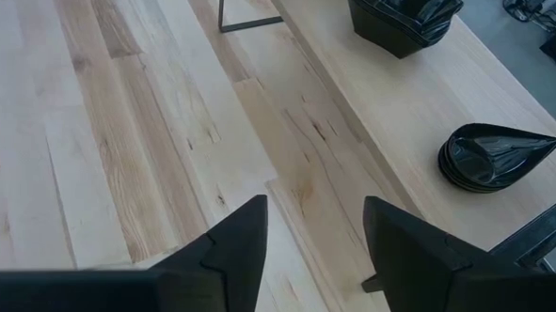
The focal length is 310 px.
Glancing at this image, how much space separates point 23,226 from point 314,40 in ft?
1.054

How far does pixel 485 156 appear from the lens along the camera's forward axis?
0.213 metres

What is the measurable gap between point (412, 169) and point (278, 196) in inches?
6.65

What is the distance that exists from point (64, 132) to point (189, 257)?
0.360 meters

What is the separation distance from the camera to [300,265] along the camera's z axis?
1.059 ft

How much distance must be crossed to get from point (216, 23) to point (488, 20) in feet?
8.815

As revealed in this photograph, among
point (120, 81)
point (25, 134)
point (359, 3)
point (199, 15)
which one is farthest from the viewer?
point (199, 15)

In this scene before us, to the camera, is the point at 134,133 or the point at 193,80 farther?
the point at 193,80

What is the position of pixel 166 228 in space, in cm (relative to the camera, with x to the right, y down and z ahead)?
(-11.3, 7.5, 31.7)

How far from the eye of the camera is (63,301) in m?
0.037

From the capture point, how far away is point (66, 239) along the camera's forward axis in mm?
296

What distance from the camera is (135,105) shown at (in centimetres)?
37.9

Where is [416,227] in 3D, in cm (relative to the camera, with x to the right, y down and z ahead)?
(3.6, 1.9, 7.8)

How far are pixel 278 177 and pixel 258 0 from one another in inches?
12.76

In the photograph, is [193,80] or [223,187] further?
[193,80]

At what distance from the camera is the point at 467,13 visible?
2.339 m

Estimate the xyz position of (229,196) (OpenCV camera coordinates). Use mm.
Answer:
(-54, 46, 345)

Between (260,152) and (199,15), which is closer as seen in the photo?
(260,152)

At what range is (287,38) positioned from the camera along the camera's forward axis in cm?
48.5

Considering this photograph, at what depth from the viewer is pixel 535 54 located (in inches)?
87.41

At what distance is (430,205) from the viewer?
0.210 m

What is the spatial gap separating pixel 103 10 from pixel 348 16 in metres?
0.356

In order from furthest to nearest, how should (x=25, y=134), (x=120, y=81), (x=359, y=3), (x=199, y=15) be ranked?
(x=199, y=15) > (x=120, y=81) > (x=25, y=134) > (x=359, y=3)
